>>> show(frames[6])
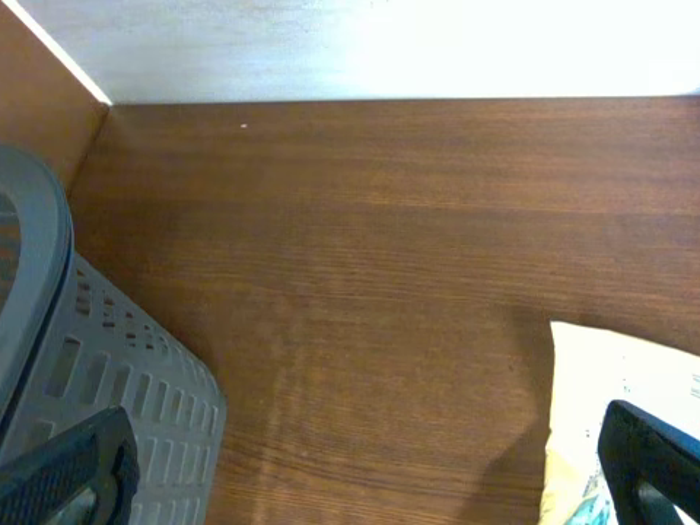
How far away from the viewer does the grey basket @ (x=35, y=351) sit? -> I'd say 6.8 inches.
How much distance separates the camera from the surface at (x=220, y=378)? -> Roughly 18.0 inches.
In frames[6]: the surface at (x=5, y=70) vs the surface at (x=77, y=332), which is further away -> My answer is the surface at (x=5, y=70).
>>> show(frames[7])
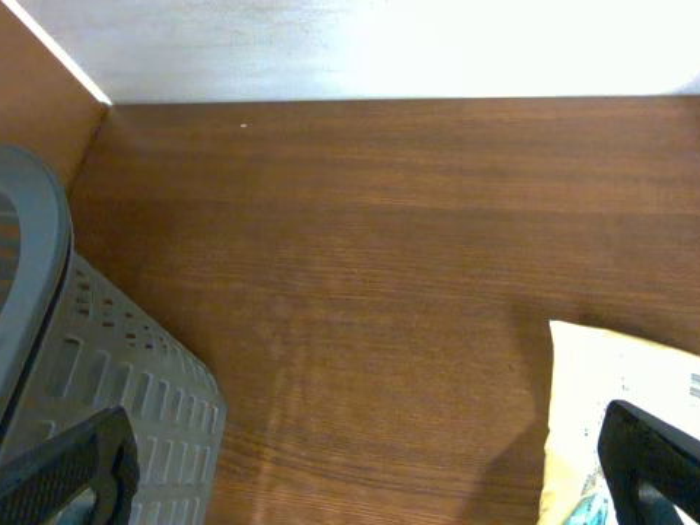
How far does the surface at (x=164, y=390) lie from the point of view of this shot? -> The depth is 12.3 inches.
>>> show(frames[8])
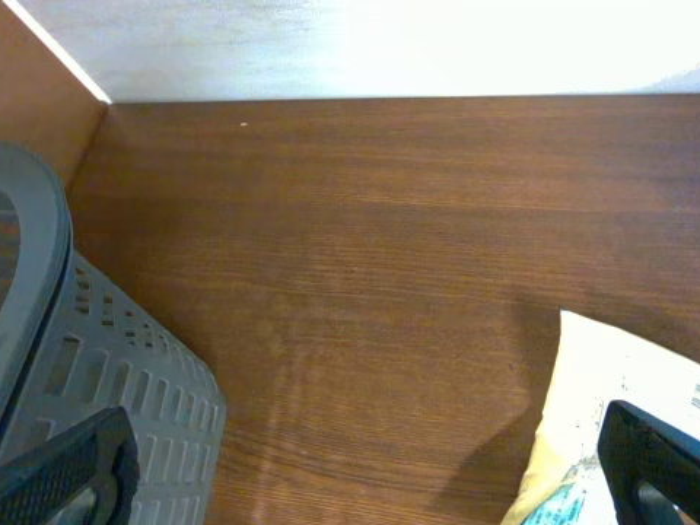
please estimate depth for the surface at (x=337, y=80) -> Approximately 22.4 inches.
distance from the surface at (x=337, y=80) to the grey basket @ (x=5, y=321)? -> 18.5 inches
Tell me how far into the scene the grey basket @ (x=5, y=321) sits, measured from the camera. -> Close to 7.1 inches.
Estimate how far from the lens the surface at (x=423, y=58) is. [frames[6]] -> 20.1 inches from the camera.
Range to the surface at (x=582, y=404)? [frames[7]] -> About 14.0 inches from the camera.
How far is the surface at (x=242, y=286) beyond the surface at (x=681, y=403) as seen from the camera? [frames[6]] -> Roughly 6.7 inches.
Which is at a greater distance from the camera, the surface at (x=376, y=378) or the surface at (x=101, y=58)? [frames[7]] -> The surface at (x=101, y=58) is more distant.
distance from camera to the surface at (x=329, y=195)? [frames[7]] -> I'd estimate 20.8 inches.
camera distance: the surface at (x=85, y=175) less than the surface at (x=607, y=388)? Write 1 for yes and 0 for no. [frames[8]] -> 0
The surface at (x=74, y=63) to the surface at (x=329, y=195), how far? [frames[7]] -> About 15.4 inches, straight-line.
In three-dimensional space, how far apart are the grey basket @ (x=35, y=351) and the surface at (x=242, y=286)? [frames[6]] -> Around 12.7 inches, point to point.
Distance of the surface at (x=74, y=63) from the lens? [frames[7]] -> It's 24.6 inches away.
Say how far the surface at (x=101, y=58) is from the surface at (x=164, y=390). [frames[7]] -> That's roughly 19.5 inches.
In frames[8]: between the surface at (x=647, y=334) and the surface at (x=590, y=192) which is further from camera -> The surface at (x=590, y=192) is further away.
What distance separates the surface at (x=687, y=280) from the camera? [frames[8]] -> It's 15.9 inches away.
